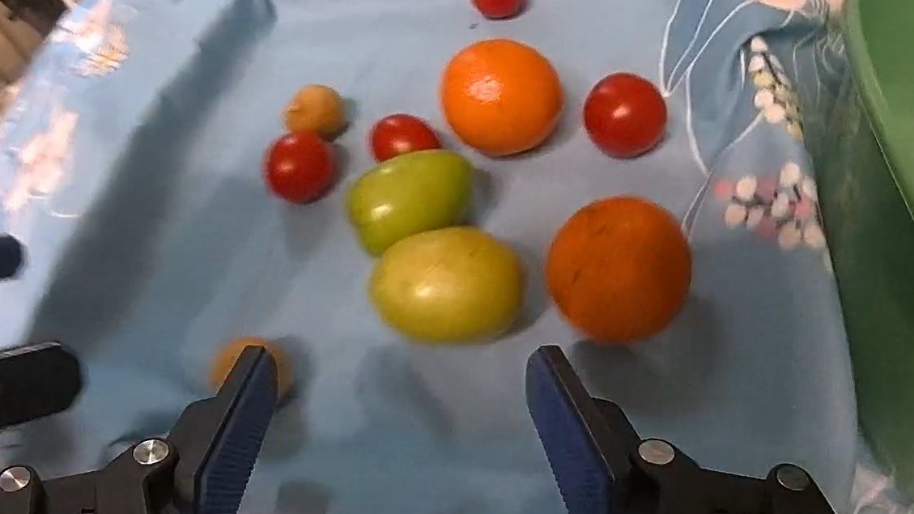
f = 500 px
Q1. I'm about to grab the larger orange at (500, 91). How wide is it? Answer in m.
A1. Maybe 0.043 meters.

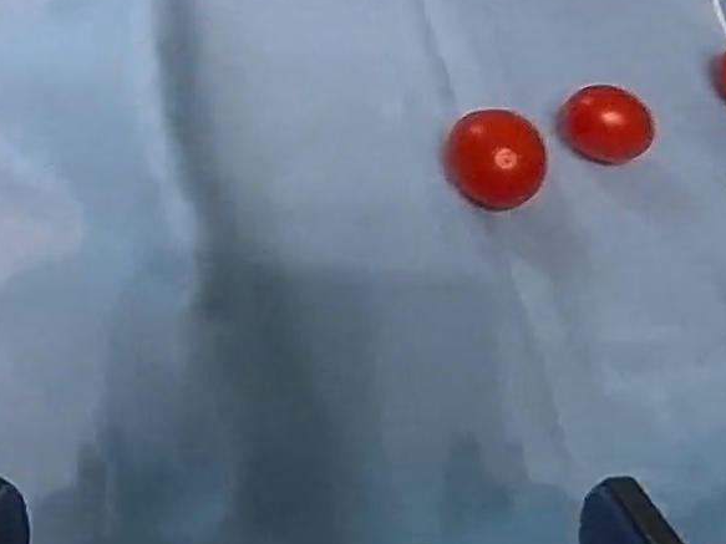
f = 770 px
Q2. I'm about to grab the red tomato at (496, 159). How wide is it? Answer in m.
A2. Maybe 0.029 meters.

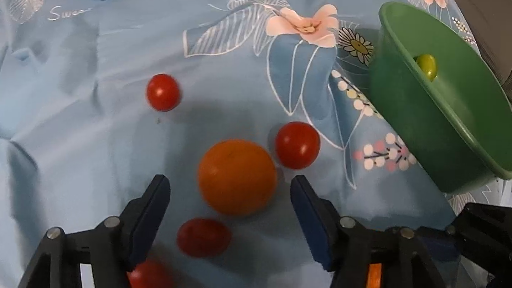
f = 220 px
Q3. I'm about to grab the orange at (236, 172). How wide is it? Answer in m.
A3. Maybe 0.043 meters.

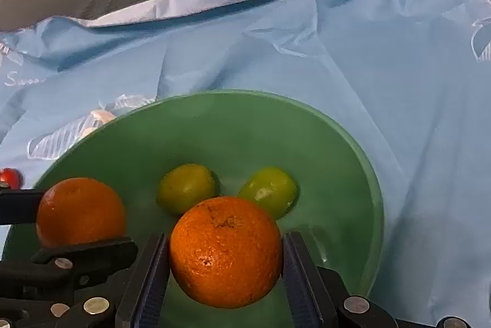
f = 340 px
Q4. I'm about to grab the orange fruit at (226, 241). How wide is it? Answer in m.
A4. Maybe 0.036 meters.

